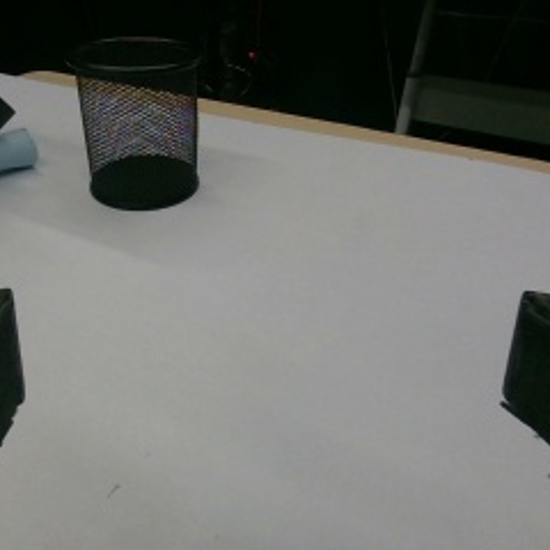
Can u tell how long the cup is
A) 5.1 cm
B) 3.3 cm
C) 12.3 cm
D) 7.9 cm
C) 12.3 cm
